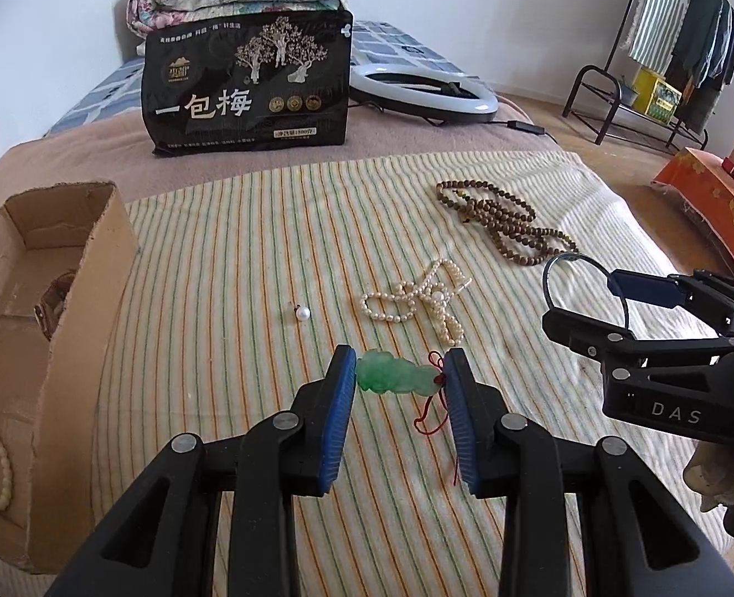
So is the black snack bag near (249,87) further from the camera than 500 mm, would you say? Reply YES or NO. NO
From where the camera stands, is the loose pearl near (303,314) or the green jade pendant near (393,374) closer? The green jade pendant is the nearer one.
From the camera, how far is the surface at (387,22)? Roughly 1190 mm from the viewpoint.
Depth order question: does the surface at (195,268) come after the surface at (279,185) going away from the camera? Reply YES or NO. NO
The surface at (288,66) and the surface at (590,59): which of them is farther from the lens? I'd go with the surface at (590,59).
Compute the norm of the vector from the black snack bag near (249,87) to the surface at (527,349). Roughly 356 mm in a straight line.
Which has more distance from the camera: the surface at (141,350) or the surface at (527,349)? It's the surface at (527,349).
